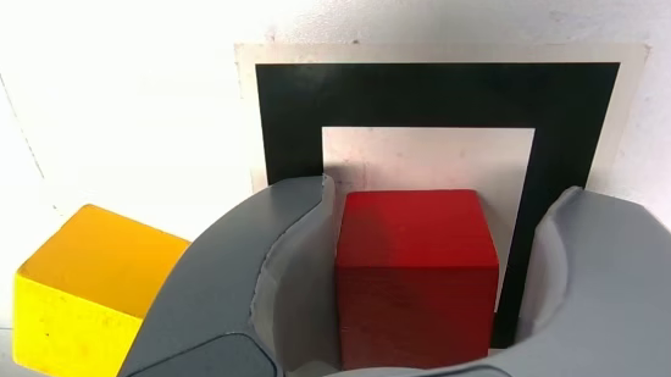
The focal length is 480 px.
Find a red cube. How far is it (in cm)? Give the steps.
Location: (416, 275)
Edges: (336, 280), (498, 277)
Size in the image = √((498 − 336)² + (280 − 277)²) = 162 px
Real size ≈ 4.0 cm
Distance = focal length × real size / size in the image = 480 × 4.0 / 162 = 11.9 cm
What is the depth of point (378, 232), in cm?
12.9
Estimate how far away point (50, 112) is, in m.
0.148
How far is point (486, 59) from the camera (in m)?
0.127
